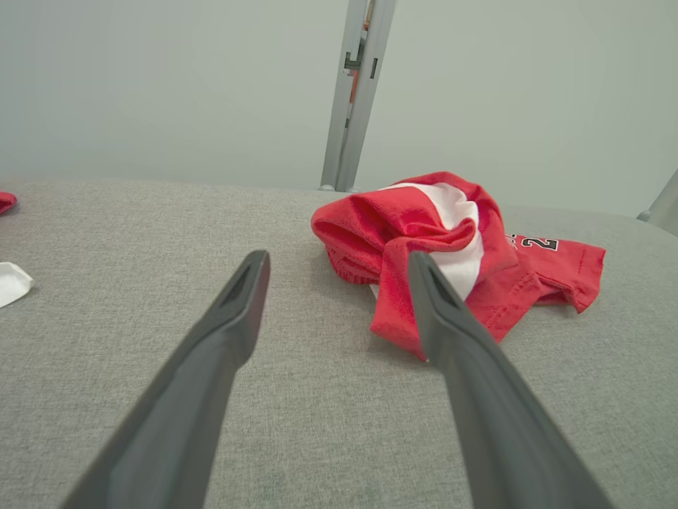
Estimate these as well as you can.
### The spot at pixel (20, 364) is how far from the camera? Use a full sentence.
The spot at pixel (20, 364) is at a depth of 18.2 cm.

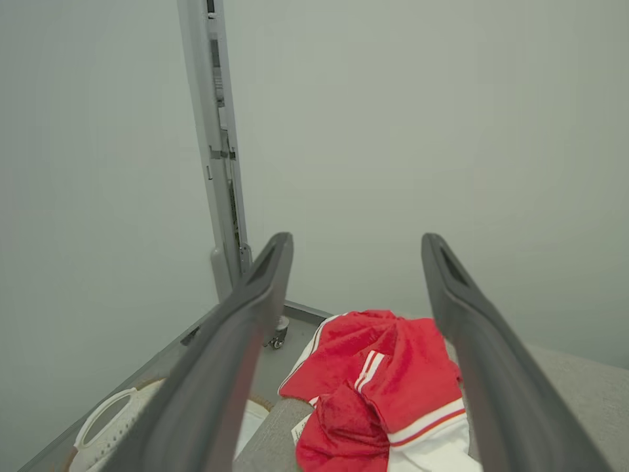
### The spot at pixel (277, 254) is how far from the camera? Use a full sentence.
The spot at pixel (277, 254) is at a depth of 9.3 cm.

